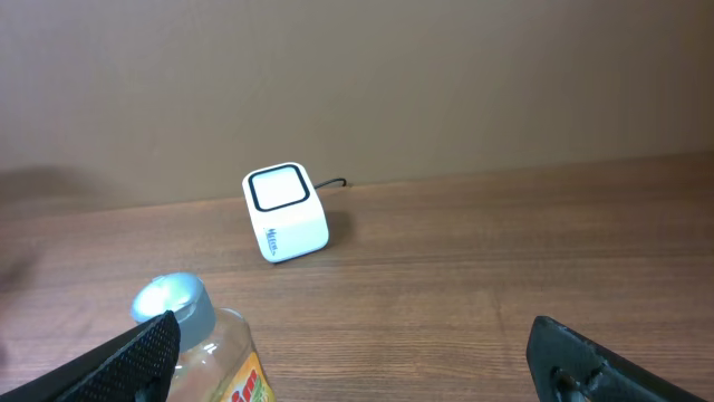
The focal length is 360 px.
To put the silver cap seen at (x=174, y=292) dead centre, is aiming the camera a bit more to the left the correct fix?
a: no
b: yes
b
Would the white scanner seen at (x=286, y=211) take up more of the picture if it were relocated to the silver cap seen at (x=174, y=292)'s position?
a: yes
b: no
a
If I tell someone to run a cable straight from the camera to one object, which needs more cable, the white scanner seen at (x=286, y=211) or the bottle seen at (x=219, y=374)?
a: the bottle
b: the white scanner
b
